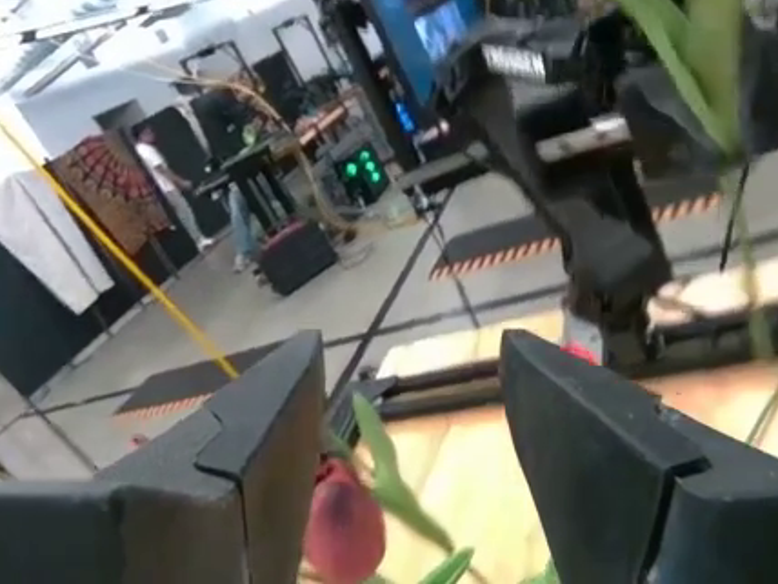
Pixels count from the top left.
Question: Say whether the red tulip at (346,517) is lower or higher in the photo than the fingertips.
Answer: lower

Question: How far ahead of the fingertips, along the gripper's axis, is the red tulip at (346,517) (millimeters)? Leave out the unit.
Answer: 71

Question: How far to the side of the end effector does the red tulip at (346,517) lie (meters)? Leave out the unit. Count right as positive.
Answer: -0.016

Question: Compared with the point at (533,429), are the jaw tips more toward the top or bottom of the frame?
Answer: top

